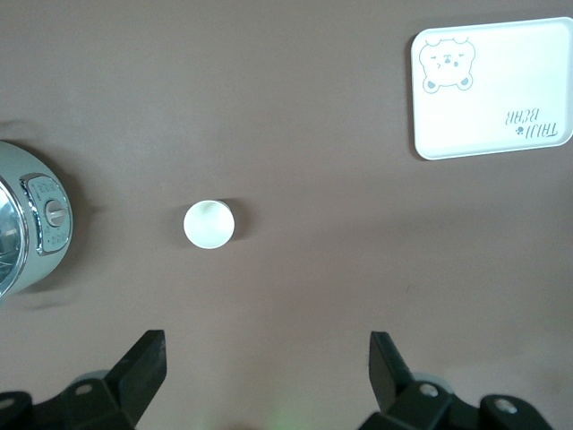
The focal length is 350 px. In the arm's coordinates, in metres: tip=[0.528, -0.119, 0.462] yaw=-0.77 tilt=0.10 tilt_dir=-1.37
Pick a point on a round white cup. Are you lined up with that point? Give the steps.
Round white cup: pixel (209, 223)
Going straight down, the gripper lands at: (261, 215)
Gap right in the picture ≈ -0.081 m
Gap up in the picture ≈ 0.002 m
Picture right, in the arm's axes = (cos(yaw), sin(yaw)) = (cos(-0.77), sin(-0.77)) = (0.718, -0.696)
Picture up, in the arm's axes = (-sin(yaw), cos(yaw)) = (0.696, 0.718)
Move = gap right × picture right + gap up × picture up = -0.081 × (0.718, -0.696) + 0.002 × (0.696, 0.718) = (-0.057, 0.058) m
New position = tip + move = (0.528, -0.119) + (-0.057, 0.058) = (0.471, -0.061) m
Distance to move = √((-0.057)² + 0.058²) = 0.081 m
Lined up (within 0.02 m)? 0.081 ≥ 0.02, so no
